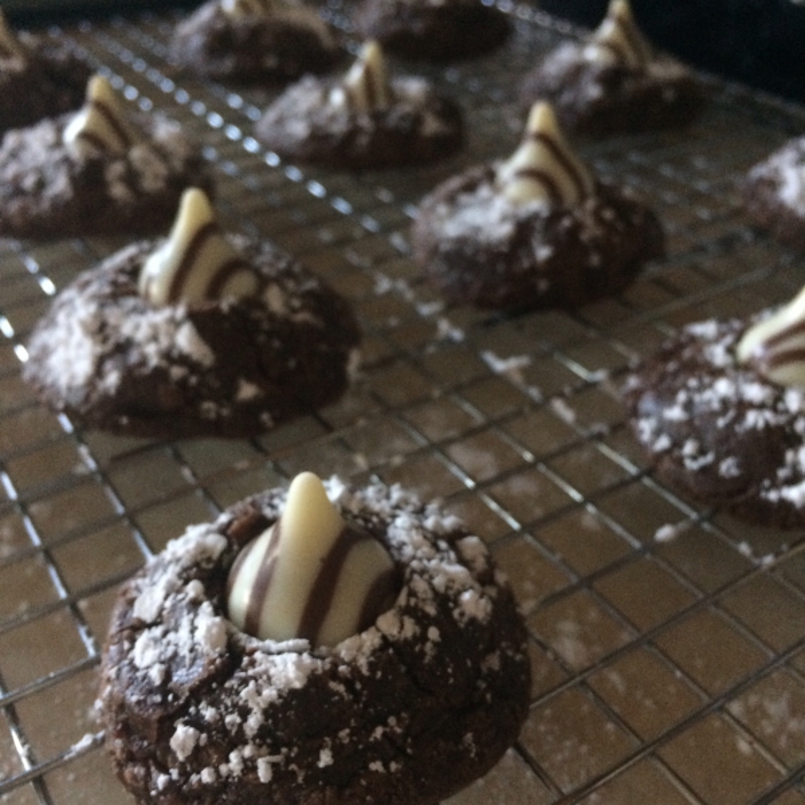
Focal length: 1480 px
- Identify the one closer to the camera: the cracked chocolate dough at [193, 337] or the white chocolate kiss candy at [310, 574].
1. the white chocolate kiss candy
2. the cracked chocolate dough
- 1
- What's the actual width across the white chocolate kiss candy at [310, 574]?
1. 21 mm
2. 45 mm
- 1
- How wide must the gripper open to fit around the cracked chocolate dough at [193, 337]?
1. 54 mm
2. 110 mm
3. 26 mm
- 1
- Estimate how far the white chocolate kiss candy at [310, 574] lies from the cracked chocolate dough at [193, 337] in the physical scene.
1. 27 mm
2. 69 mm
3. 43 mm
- 2
